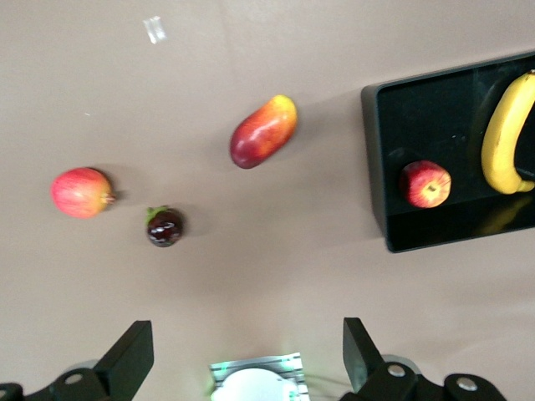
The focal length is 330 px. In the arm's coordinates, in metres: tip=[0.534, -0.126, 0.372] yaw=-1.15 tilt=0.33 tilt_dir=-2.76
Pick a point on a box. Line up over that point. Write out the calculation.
Box: pixel (377, 159)
Spot straight below the gripper: (264, 154)
Offset right in the picture ≈ 0.156 m
Offset up in the picture ≈ -0.005 m
Picture right, in the arm's axes = (cos(yaw), sin(yaw)) = (cos(-1.15), sin(-1.15)) = (0.408, -0.913)
Picture up, in the arm's axes = (-sin(yaw), cos(yaw)) = (0.913, 0.408)
Move = offset right × picture right + offset up × picture up = 0.156 × (0.408, -0.913) + (-0.005) × (0.913, 0.408) = (0.059, -0.144) m
New position = tip + move = (0.534, -0.126) + (0.059, -0.144) = (0.593, -0.270) m
Length of the move = √(0.059² + (-0.144)²) = 0.156 m
Already lined up (within 0.02 m)? 0.156 ≥ 0.02, so no
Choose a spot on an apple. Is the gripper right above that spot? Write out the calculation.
Apple: pixel (424, 183)
Spot straight below the gripper: (264, 154)
Offset right in the picture ≈ 0.233 m
Offset up in the picture ≈ -0.045 m
Picture right, in the arm's axes = (cos(yaw), sin(yaw)) = (cos(-1.15), sin(-1.15)) = (0.408, -0.913)
Picture up, in the arm's axes = (-sin(yaw), cos(yaw)) = (0.913, 0.408)
Move = offset right × picture right + offset up × picture up = 0.233 × (0.408, -0.913) + (-0.045) × (0.913, 0.408) = (0.054, -0.231) m
New position = tip + move = (0.534, -0.126) + (0.054, -0.231) = (0.588, -0.357) m
Length of the move = √(0.054² + (-0.231)²) = 0.237 m
Lined up (within 0.02 m)? 0.237 ≥ 0.02, so no
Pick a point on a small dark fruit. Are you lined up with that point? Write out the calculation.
Small dark fruit: pixel (165, 227)
Spot straight below the gripper: (264, 154)
Offset right in the picture ≈ -0.161 m
Offset up in the picture ≈ -0.117 m
Picture right, in the arm's axes = (cos(yaw), sin(yaw)) = (cos(-1.15), sin(-1.15)) = (0.408, -0.913)
Picture up, in the arm's axes = (-sin(yaw), cos(yaw)) = (0.913, 0.408)
Move = offset right × picture right + offset up × picture up = -0.161 × (0.408, -0.913) + (-0.117) × (0.913, 0.408) = (-0.173, 0.099) m
New position = tip + move = (0.534, -0.126) + (-0.173, 0.099) = (0.361, -0.027) m
Length of the move = √((-0.173)² + 0.099²) = 0.199 m
Lined up (within 0.02 m)? 0.199 ≥ 0.02, so no
